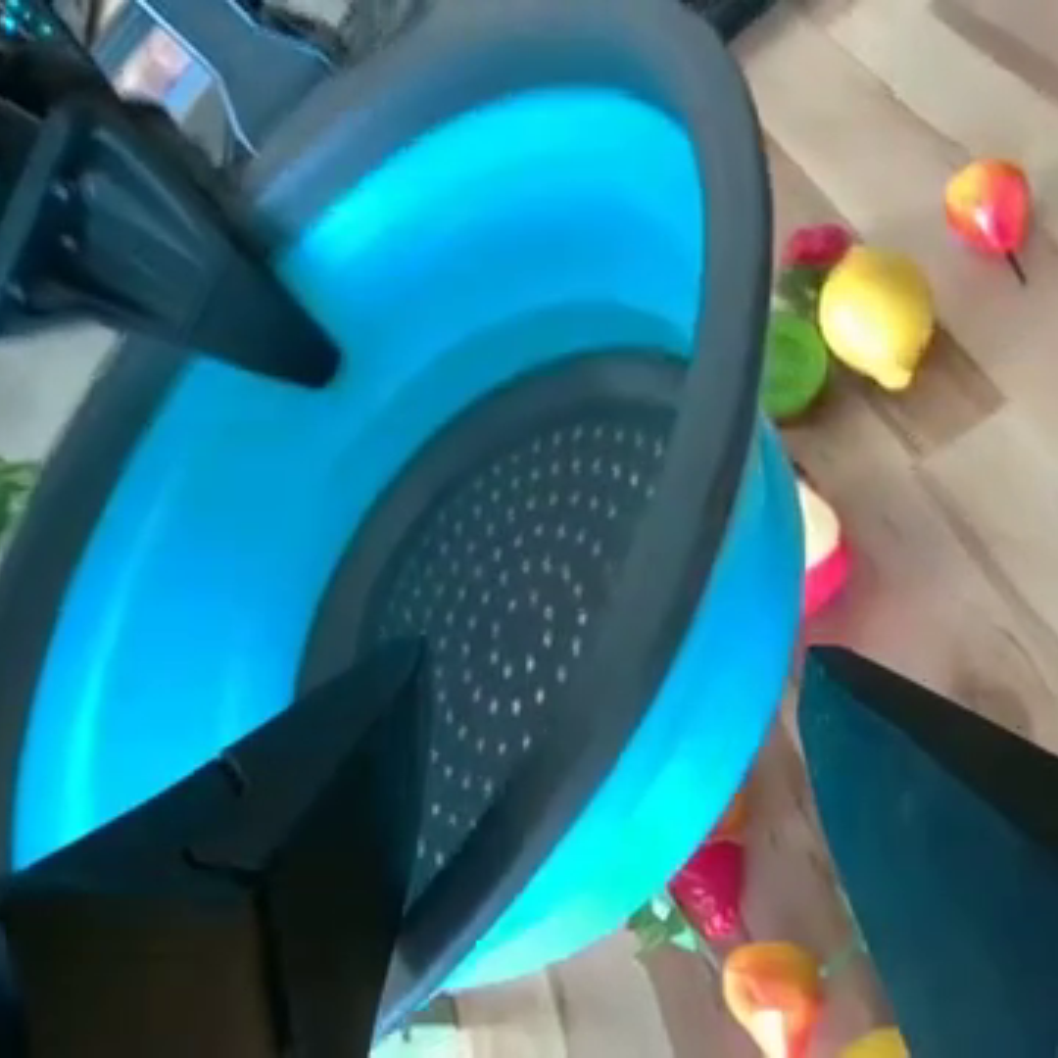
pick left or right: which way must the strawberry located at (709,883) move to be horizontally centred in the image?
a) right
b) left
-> b)
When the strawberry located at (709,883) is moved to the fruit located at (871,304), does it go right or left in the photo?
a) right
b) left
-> a)
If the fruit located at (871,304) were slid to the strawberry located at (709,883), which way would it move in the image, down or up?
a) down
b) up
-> a)
